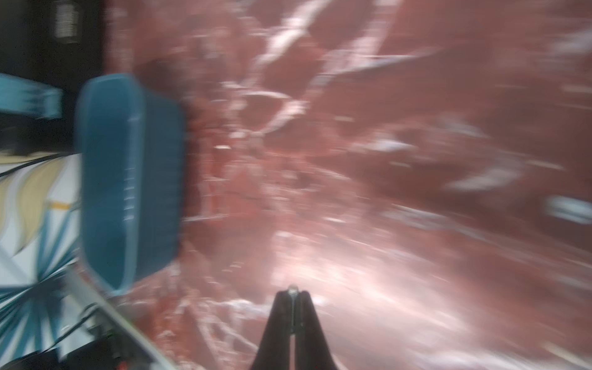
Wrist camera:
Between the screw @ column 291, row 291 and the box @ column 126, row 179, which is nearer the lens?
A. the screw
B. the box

A

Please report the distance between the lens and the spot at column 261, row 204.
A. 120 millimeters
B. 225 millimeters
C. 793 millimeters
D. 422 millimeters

B

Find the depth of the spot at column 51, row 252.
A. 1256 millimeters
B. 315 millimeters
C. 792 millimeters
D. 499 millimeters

D

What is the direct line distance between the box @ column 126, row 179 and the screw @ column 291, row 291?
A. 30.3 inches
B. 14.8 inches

B

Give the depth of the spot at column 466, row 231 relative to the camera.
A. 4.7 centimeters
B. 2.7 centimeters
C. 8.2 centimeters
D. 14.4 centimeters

D

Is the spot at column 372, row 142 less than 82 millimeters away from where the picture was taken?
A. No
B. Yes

A

